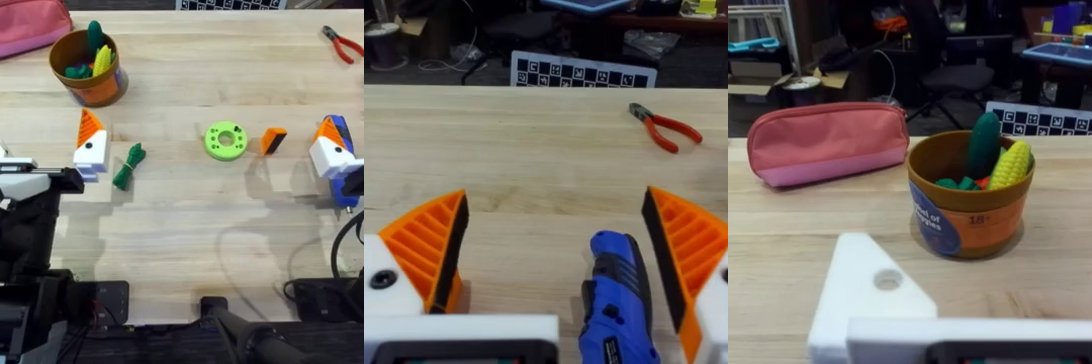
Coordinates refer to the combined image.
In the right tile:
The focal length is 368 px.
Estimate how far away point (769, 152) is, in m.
0.523
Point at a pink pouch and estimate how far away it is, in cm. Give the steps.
Pixel: (826, 141)
Endpoints: (747, 154), (906, 126)
Span in the image = √((906 - 747)² + (154 - 126)²) = 161 px
Physical span ≈ 23.4 cm
Depth = focal length · physical span / span in the image = 368 · 23.4 / 161 = 53.5 cm
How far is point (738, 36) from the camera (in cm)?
338.8
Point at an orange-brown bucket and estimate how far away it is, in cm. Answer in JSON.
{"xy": [966, 202], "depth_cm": 35.6}
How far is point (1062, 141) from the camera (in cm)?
65.0
